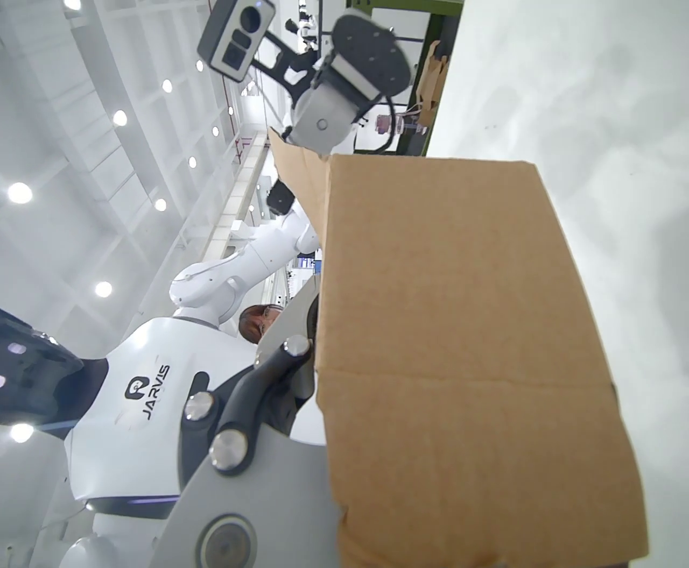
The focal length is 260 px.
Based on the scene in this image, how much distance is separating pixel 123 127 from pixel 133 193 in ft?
3.62

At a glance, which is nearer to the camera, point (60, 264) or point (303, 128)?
point (303, 128)

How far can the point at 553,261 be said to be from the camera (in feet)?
0.23

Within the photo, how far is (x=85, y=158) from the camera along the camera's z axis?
3543 mm

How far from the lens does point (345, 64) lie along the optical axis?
0.16m

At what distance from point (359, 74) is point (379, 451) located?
0.669ft

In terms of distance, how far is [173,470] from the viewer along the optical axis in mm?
314

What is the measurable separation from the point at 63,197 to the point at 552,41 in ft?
17.00

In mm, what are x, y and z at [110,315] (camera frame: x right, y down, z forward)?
(-3560, 694, 3938)

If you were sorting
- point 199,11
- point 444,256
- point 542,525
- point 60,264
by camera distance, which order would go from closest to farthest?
point 542,525 → point 444,256 → point 60,264 → point 199,11

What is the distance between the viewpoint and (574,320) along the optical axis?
60 mm

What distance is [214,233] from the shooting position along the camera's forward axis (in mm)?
6177

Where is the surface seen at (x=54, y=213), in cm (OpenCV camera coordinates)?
(-382.5, -80.5, 325.5)

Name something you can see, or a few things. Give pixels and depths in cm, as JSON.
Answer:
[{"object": "broad brown panel", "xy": [462, 332], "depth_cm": 6.0}]

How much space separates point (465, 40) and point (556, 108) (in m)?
0.27

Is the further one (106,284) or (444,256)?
(106,284)

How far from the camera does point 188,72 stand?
512.5 cm

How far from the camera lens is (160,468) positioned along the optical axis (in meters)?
0.31
